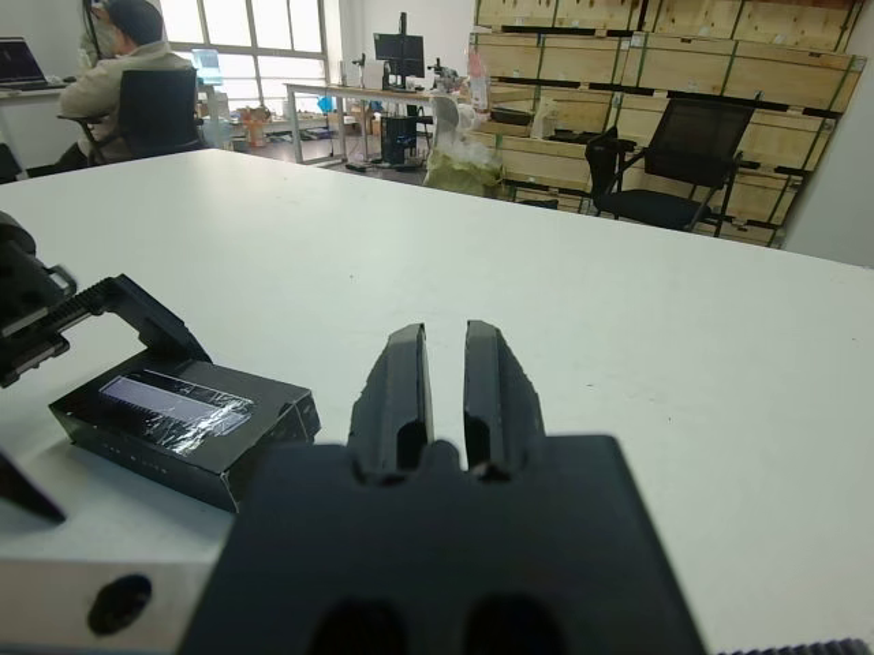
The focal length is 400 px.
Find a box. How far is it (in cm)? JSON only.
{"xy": [189, 423], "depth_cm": 18.0}
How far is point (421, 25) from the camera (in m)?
4.049
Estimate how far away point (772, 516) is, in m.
0.189
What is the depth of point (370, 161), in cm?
453.7
